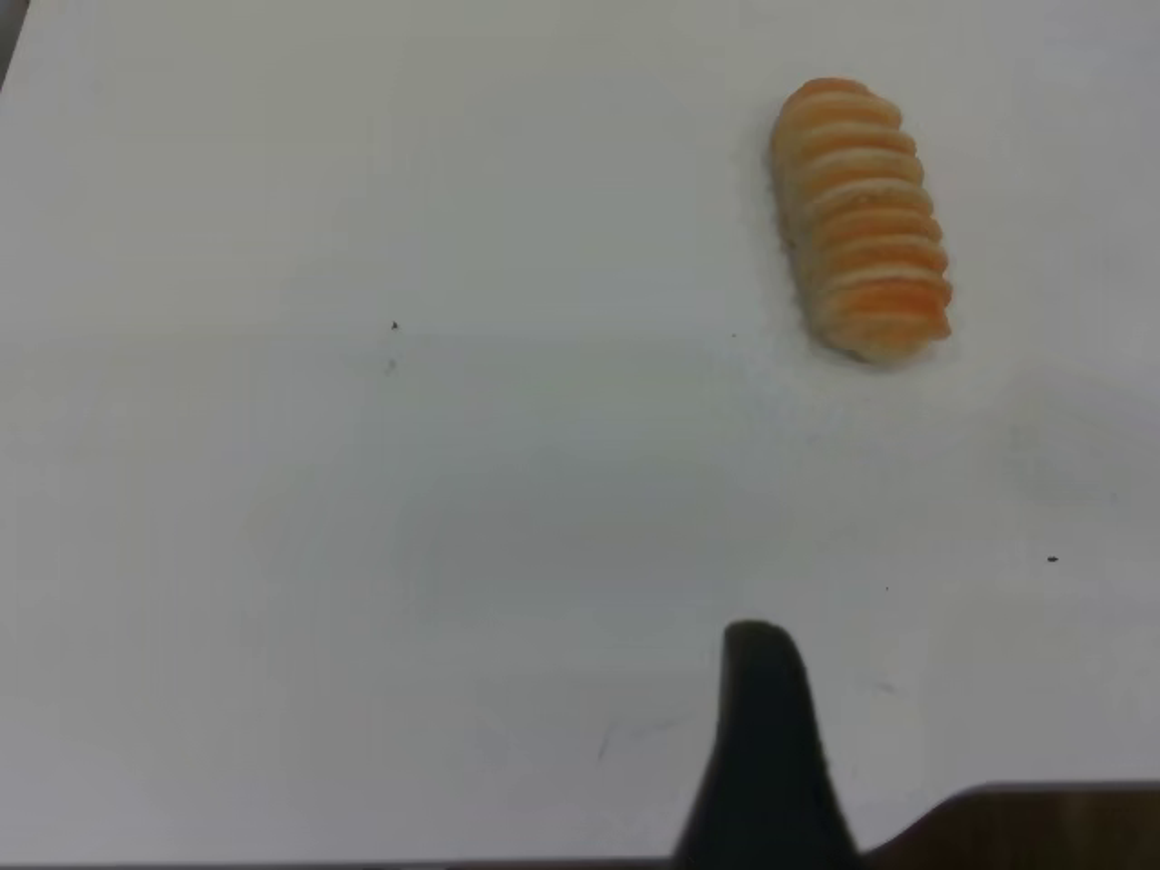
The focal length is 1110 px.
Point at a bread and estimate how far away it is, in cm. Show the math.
Position in the image: (865, 218)
Opposite edges: (784, 242), (930, 199)
Size in pixels = √((930 − 784)² + (242 − 199)²) = 152 px
Actual size ≈ 6.6 cm
Depth = focal length × actual size ÷ size in pixels = 1110 × 6.6 ÷ 152 = 48.2 cm
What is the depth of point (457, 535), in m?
0.450
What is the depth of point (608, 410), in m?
0.481
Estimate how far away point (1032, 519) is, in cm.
46.3
